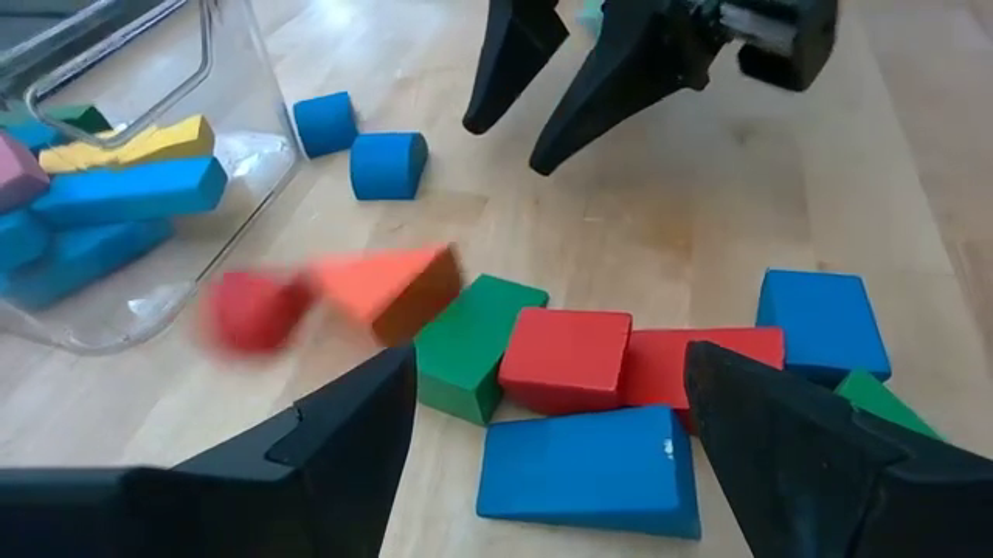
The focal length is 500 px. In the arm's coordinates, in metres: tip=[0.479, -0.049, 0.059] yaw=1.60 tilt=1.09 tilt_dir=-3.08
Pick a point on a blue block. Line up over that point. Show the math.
Blue block: pixel (591, 470)
Going straight down, the gripper lands at: (546, 461)
Offset right in the image ~ 0.012 m
Offset up in the image ~ -0.004 m
Image right, in the arm's axes = (cos(yaw), sin(yaw)) = (cos(1.60), sin(1.60)) = (-0.029, 1.000)
Image up, in the arm's axes = (-sin(yaw), cos(yaw)) = (-1.000, -0.029)
Move = offset right * image right + offset up * image up = 0.012 * (-0.029, 1.000) + (-0.004) * (-1.000, -0.029) = (0.004, 0.012) m
Target = tip + move = (0.479, -0.049) + (0.004, 0.012) = (0.483, -0.037) m
Length of the move = sqrt(0.004**2 + 0.012**2) = 0.013 m
Lined up before the move (within 0.02 m)? 0.013 < 0.02, so yes
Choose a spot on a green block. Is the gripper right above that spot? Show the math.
Green block: pixel (463, 340)
Going straight down, the gripper lands at: (546, 461)
Offset right in the image ~ -0.025 m
Offset up in the image ~ 0.040 m
Image right, in the arm's axes = (cos(yaw), sin(yaw)) = (cos(1.60), sin(1.60)) = (-0.029, 1.000)
Image up, in the arm's axes = (-sin(yaw), cos(yaw)) = (-1.000, -0.029)
Move = offset right * image right + offset up * image up = -0.025 * (-0.029, 1.000) + 0.040 * (-1.000, -0.029) = (-0.039, -0.026) m
Target = tip + move = (0.479, -0.049) + (-0.039, -0.026) = (0.440, -0.075) m
Length of the move = sqrt((-0.039)**2 + (-0.026)**2) = 0.047 m
Lined up (within 0.02 m)? 0.047 >= 0.02, so no
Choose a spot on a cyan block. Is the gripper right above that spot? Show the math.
Cyan block: pixel (166, 188)
Going straight down, the gripper lands at: (546, 461)
Offset right in the image ~ -0.157 m
Offset up in the image ~ 0.116 m
Image right, in the arm's axes = (cos(yaw), sin(yaw)) = (cos(1.60), sin(1.60)) = (-0.029, 1.000)
Image up, in the arm's axes = (-sin(yaw), cos(yaw)) = (-1.000, -0.029)
Move = offset right * image right + offset up * image up = -0.157 * (-0.029, 1.000) + 0.116 * (-1.000, -0.029) = (-0.111, -0.160) m
Target = tip + move = (0.479, -0.049) + (-0.111, -0.160) = (0.368, -0.209) m
Length of the move = sqrt((-0.111)**2 + (-0.160)**2) = 0.195 m
Lined up (within 0.02 m)? 0.195 >= 0.02, so no
